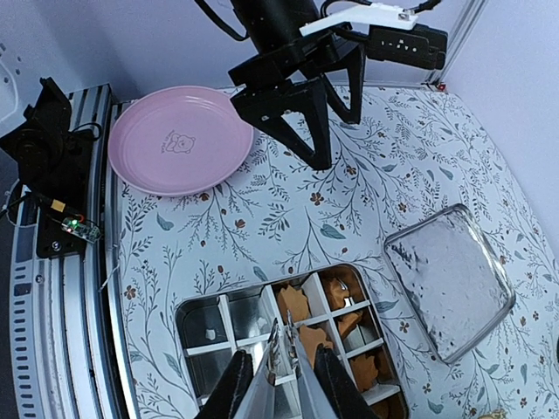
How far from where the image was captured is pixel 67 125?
0.855ft

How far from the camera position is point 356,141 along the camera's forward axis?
0.446 metres

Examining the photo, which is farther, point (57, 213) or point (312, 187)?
point (312, 187)

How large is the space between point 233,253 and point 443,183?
0.347m

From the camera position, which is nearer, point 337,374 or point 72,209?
point 337,374

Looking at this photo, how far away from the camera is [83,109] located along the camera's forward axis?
40.7 centimetres

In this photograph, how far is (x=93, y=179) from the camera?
0.344m

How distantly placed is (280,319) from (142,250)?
17.3 cm

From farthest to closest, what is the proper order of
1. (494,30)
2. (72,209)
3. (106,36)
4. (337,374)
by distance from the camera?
(494,30) → (106,36) → (72,209) → (337,374)

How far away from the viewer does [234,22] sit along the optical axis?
0.422 meters

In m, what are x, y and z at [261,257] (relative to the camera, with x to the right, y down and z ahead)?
(-0.021, 0.056, 0.330)

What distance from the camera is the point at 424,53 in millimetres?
150

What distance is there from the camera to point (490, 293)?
13.49 inches

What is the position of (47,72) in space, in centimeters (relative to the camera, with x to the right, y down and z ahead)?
(-40.7, -23.6, 37.2)

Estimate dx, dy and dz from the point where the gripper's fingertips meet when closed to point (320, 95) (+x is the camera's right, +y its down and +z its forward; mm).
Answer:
(24, -124, 88)

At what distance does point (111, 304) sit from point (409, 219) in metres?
0.391

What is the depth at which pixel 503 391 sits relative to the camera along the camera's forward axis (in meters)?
0.273

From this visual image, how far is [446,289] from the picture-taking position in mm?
338

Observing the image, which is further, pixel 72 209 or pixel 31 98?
pixel 31 98

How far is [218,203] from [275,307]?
156 mm

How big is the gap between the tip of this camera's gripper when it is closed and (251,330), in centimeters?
18.3

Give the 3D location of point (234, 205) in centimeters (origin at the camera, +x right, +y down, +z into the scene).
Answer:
(-5.6, -0.3, 35.9)

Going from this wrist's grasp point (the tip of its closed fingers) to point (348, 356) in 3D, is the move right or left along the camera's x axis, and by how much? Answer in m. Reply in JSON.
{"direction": "right", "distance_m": 0.061}

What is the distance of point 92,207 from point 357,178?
0.358m

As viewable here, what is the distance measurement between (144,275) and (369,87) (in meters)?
0.505

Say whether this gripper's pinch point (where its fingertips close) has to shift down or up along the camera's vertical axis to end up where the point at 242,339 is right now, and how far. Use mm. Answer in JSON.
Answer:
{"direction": "down", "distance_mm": 69}

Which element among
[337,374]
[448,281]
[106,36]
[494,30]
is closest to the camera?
[337,374]
